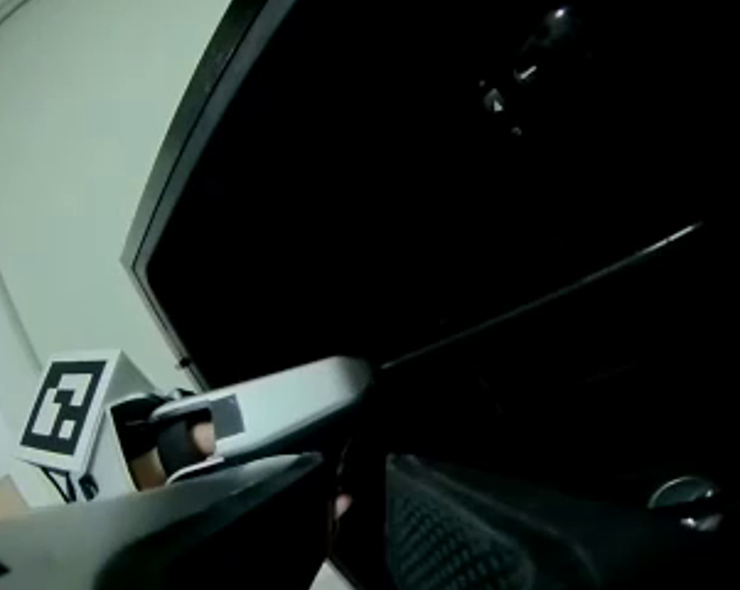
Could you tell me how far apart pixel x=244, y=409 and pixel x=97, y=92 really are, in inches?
Best guess: 48.7 in.

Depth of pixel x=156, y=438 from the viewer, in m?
Approximately 0.157 m.

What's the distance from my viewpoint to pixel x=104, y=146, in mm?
883 mm or so.

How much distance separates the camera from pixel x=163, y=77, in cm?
Roughly 89.1 cm.

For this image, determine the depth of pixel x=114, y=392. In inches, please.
Estimated at 6.1 in.

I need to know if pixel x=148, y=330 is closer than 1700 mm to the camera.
yes

